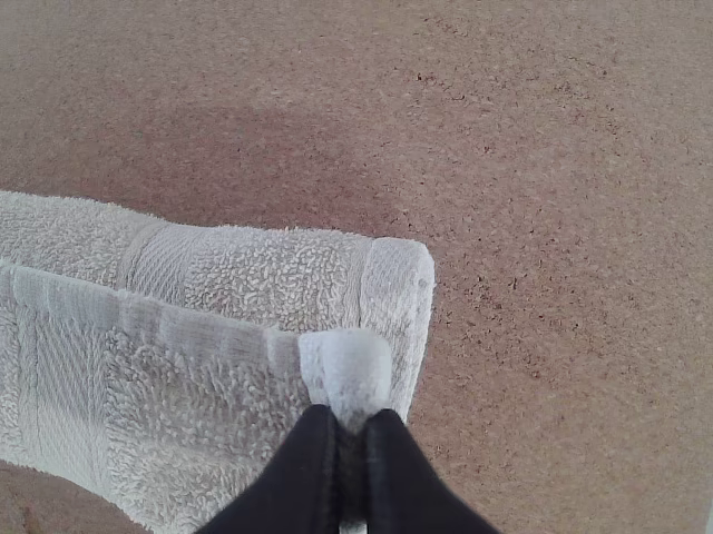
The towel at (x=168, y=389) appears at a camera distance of 3.9 inches.
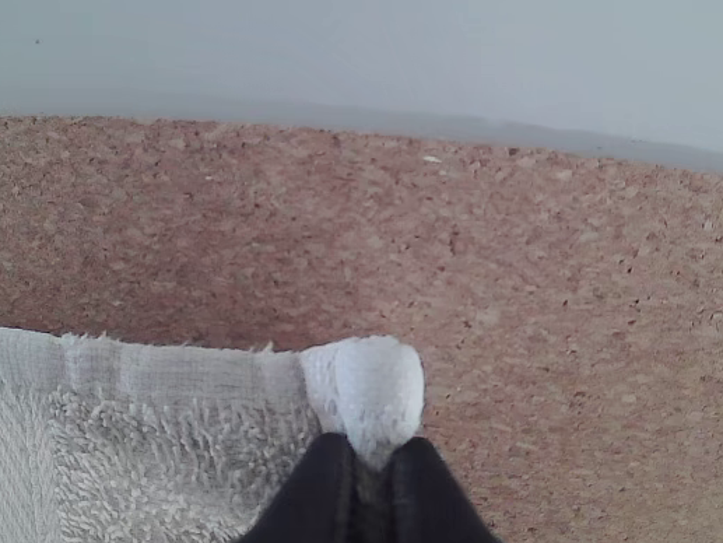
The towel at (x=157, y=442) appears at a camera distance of 4.2 inches.
